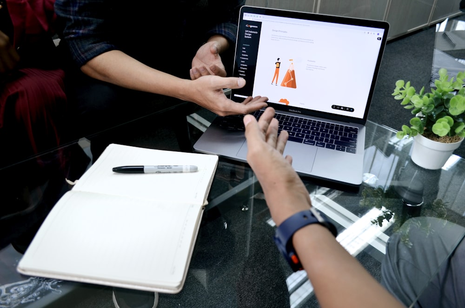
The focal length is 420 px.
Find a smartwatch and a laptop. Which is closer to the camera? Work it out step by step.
Smartwatch: pixel (293, 227), depth ≈ 47.7 cm
Laptop: pixel (305, 88), depth ≈ 79.5 cm
Depths: 47.7 < 79.5
Answer: smartwatch
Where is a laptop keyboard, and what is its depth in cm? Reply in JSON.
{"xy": [305, 131], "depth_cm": 78.7}
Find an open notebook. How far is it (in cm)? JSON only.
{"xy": [124, 224], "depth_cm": 56.0}
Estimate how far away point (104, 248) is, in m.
0.530
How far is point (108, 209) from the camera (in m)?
0.580
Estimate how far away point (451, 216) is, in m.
0.667
